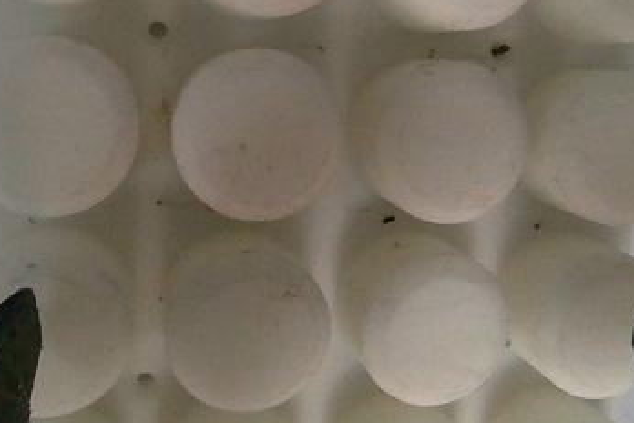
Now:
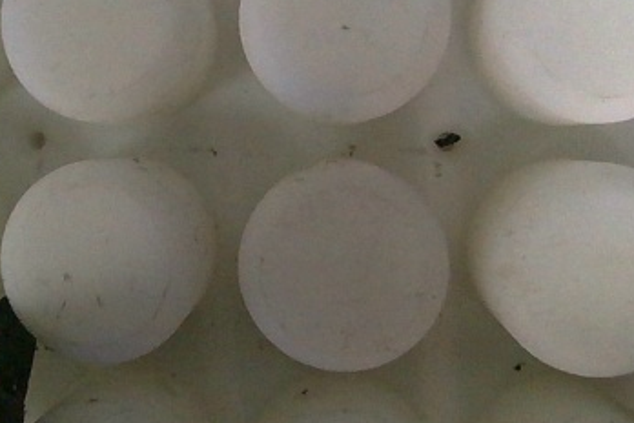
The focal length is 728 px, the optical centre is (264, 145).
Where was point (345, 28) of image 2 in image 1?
moved
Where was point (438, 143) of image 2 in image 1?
moved
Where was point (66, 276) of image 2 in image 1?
moved
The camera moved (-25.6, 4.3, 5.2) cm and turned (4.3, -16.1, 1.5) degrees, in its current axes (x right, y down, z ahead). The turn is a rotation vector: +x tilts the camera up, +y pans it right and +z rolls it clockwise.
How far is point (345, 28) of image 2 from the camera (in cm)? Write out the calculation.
Match in image 1: it moved, so can't triangulate
Estimated depth ≈ 8.3 cm
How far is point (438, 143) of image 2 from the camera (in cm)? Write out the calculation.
Match in image 1: it moved, so can't triangulate
Estimated depth ≈ 9.9 cm
